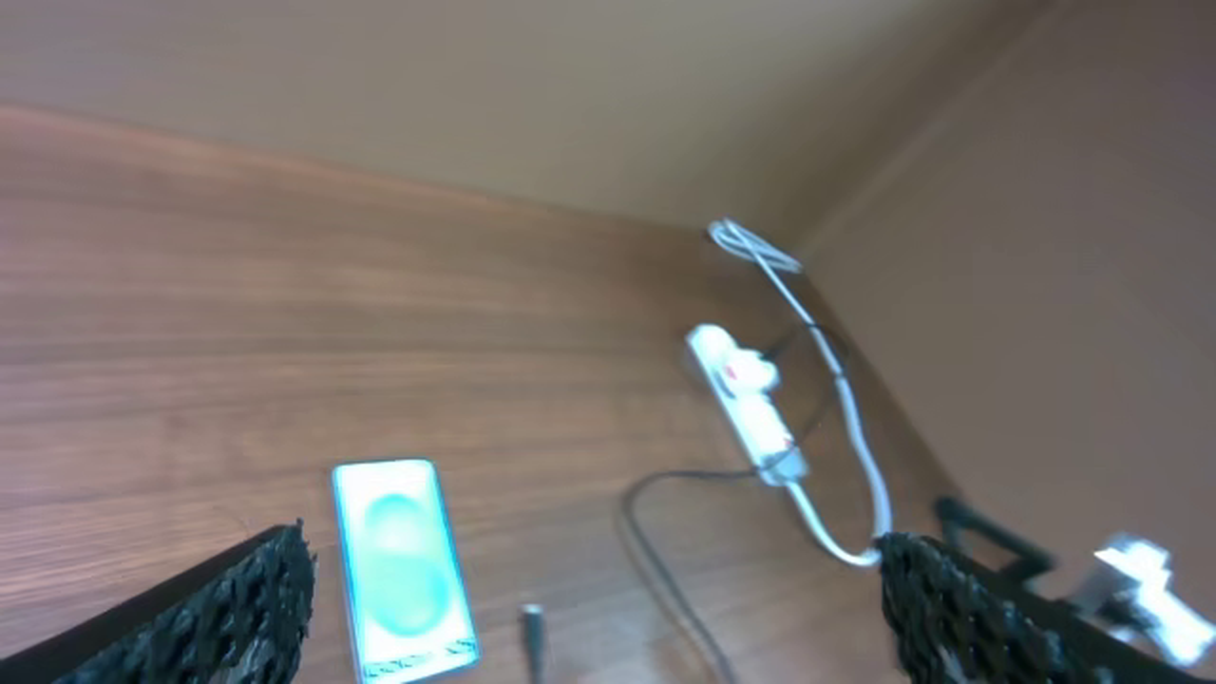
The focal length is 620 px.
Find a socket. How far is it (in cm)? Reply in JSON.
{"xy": [745, 401], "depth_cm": 70.2}
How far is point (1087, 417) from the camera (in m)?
0.788
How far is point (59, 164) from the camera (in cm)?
45.2
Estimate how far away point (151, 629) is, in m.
0.063
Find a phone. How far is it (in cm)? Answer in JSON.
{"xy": [401, 569], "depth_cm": 39.6}
